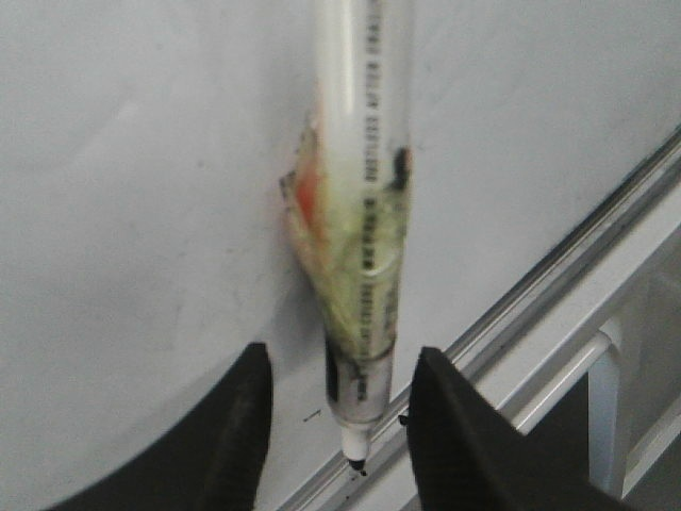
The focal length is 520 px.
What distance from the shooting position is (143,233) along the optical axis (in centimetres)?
9.4

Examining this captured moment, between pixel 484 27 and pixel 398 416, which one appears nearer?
pixel 484 27

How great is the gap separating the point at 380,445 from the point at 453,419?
0.099 meters

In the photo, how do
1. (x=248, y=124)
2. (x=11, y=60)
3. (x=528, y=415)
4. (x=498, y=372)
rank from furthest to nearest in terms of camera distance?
(x=528, y=415) → (x=498, y=372) → (x=248, y=124) → (x=11, y=60)

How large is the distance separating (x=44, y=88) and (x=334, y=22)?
0.043 meters

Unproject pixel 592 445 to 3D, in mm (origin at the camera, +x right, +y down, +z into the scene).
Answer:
(171, 144, 362)

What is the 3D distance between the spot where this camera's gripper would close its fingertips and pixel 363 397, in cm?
0.7

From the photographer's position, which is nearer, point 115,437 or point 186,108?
point 186,108

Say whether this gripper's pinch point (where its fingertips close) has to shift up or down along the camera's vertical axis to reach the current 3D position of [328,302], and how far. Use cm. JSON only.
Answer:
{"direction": "up", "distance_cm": 2.0}

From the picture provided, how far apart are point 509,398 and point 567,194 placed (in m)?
0.091

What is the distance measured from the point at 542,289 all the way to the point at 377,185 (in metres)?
0.128

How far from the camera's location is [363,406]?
113mm

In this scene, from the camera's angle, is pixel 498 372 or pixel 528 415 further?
pixel 528 415

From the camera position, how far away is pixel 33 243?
0.278 feet

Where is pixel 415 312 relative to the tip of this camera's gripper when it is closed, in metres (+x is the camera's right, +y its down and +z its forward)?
(0.022, -0.010, 0.039)

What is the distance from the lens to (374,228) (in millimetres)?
89

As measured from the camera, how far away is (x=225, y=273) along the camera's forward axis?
10.9 centimetres

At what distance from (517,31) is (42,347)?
0.123 meters

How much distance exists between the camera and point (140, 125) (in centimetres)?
8.6

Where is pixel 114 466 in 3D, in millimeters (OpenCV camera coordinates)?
(-49, 51, 116)

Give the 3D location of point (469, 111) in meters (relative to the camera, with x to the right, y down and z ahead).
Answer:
(0.032, -0.030, 0.130)

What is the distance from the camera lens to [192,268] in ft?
0.340

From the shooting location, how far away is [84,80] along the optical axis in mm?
78

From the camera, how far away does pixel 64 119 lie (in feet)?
0.260

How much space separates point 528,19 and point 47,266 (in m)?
0.117

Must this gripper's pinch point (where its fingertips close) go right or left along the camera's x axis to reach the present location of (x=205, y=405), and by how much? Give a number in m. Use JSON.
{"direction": "left", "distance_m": 0.021}

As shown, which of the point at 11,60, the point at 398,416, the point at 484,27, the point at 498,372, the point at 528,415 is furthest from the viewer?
the point at 528,415
